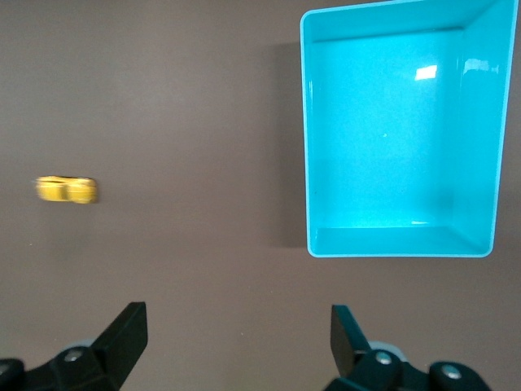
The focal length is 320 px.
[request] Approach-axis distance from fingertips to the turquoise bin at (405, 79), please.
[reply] Roughly 0.328 m.
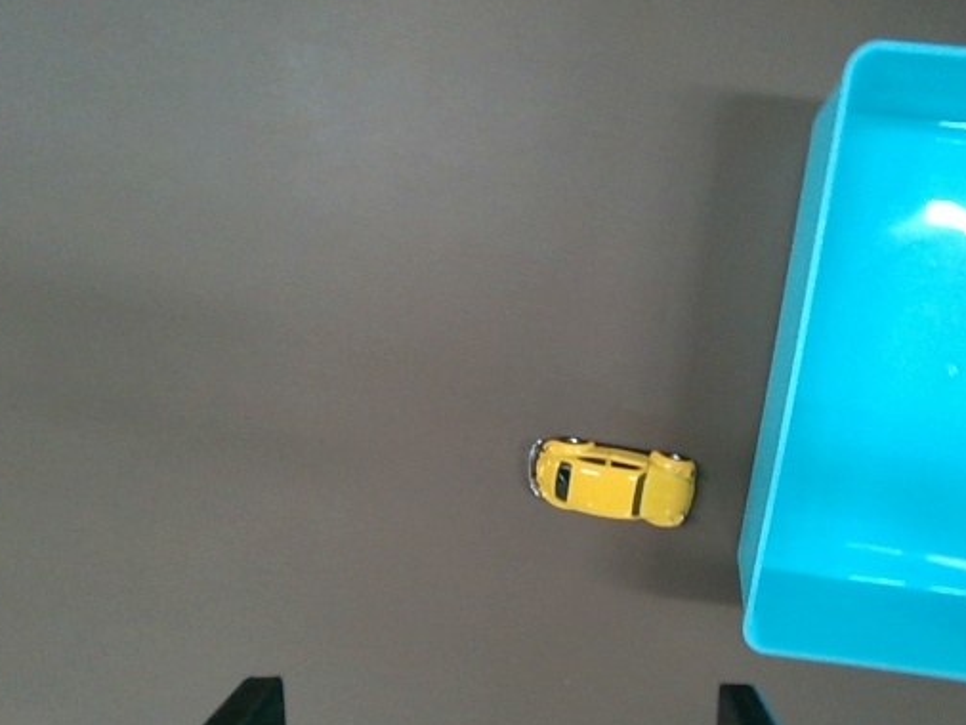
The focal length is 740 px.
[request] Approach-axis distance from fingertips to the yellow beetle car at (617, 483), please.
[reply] Roughly 0.312 m.
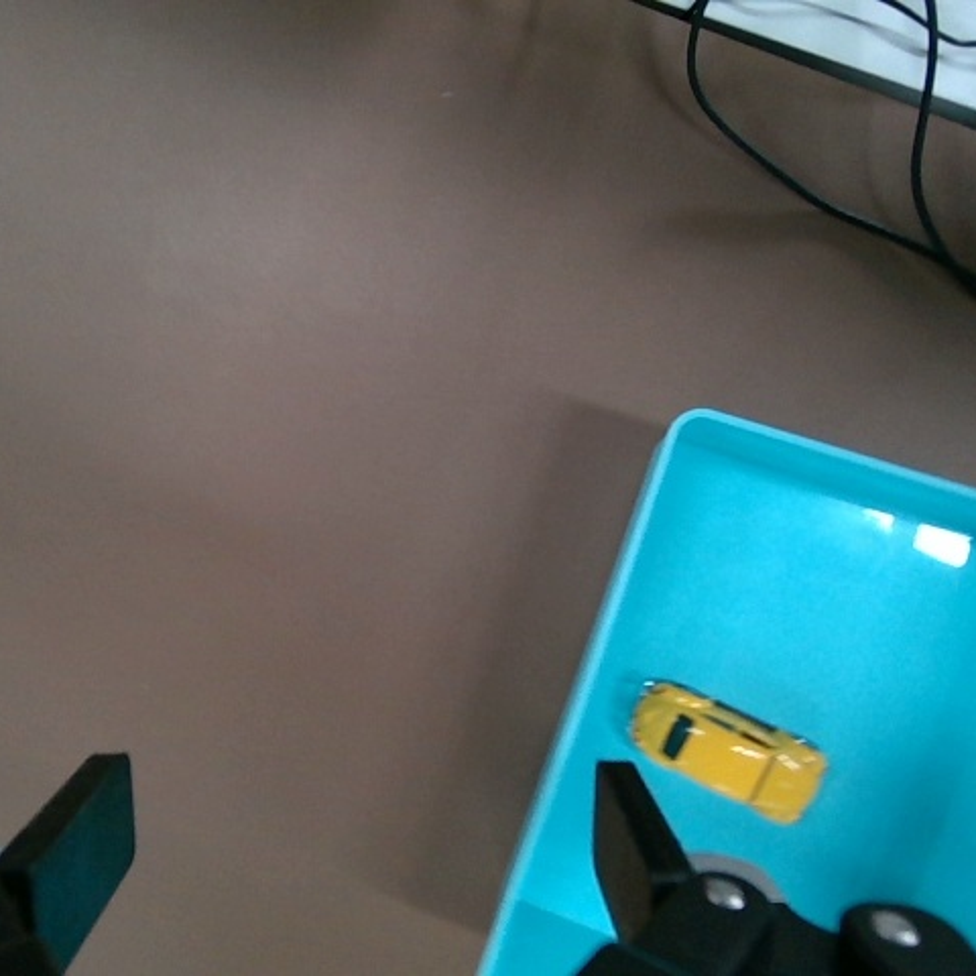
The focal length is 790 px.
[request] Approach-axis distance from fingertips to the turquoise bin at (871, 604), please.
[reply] Roughly 0.273 m.
